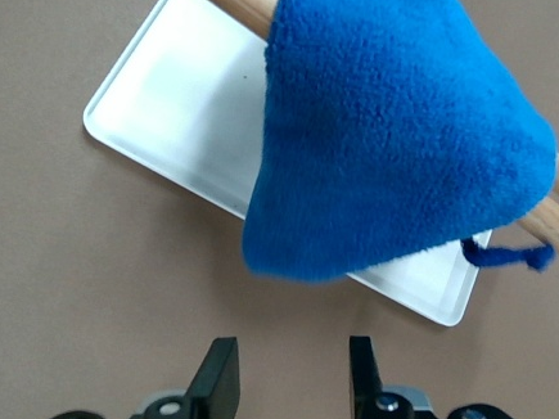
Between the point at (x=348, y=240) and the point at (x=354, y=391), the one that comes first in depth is the point at (x=354, y=391).
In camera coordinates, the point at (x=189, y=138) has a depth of 259 mm.
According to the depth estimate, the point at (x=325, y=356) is 277 mm from the camera.
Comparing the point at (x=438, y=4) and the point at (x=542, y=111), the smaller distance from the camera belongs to the point at (x=438, y=4).
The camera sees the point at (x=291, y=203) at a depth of 163 mm.
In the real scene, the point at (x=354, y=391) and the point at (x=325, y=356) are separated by 152 mm, point to point.
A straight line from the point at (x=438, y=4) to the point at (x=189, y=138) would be 147 mm long.
